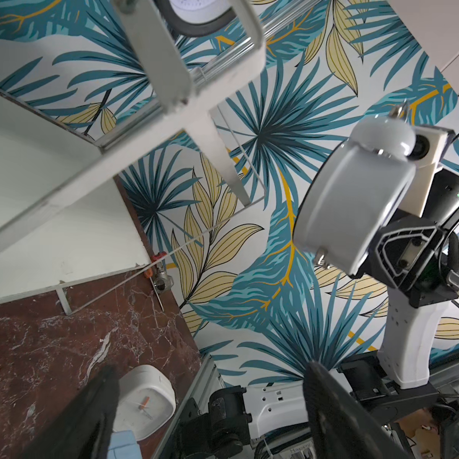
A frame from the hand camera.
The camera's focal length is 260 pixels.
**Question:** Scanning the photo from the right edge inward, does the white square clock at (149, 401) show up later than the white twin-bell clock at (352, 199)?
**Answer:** Yes

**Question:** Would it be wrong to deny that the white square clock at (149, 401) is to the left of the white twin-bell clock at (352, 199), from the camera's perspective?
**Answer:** Yes

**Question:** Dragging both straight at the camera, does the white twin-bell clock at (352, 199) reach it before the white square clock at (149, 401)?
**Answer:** Yes

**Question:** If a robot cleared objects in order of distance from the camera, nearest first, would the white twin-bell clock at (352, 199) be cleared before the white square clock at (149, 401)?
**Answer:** Yes

